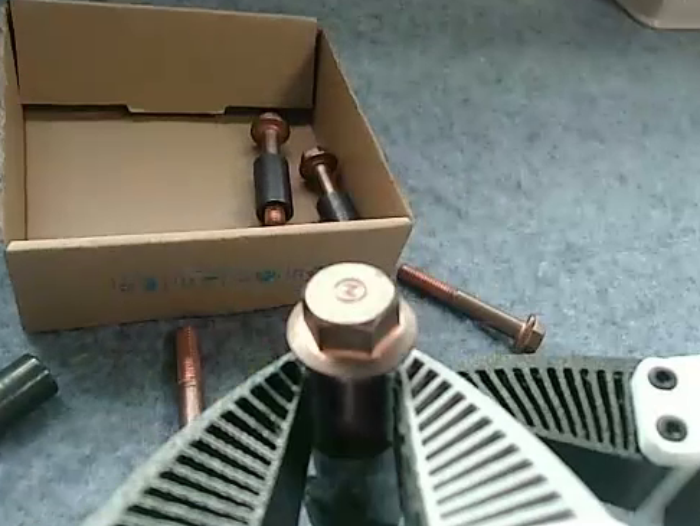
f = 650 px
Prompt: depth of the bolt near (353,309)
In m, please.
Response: 0.108 m

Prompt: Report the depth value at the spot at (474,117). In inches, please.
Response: 16.7 in

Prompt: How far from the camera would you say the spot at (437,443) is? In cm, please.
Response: 9.9 cm

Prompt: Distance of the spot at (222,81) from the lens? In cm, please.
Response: 34.8 cm

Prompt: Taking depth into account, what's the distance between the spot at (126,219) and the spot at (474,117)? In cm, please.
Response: 23.4 cm

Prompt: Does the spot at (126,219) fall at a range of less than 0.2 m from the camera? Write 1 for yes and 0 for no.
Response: 0

